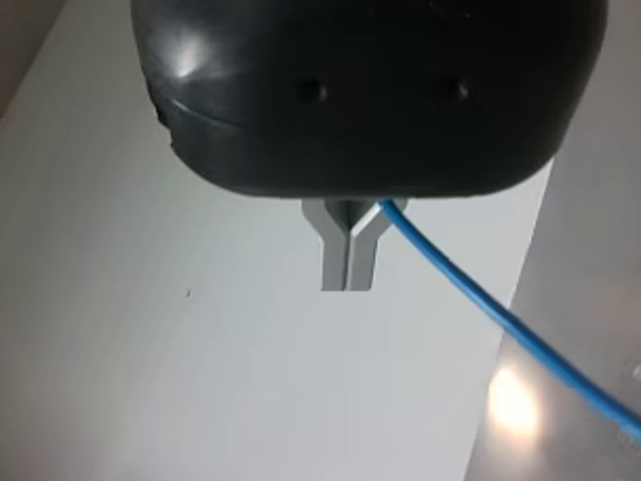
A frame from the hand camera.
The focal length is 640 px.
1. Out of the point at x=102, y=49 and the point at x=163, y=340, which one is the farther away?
The point at x=102, y=49.
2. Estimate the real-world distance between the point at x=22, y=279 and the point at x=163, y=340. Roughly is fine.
0.6m.
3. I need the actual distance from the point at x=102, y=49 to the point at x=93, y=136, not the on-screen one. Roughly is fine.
0.4m.
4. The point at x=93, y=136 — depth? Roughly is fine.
1.8m.
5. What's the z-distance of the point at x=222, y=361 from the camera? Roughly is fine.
1.2m.
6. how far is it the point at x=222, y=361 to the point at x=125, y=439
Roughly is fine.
0.3m.
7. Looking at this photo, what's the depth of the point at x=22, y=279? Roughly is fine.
1.7m.
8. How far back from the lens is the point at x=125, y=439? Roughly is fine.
1.2m.
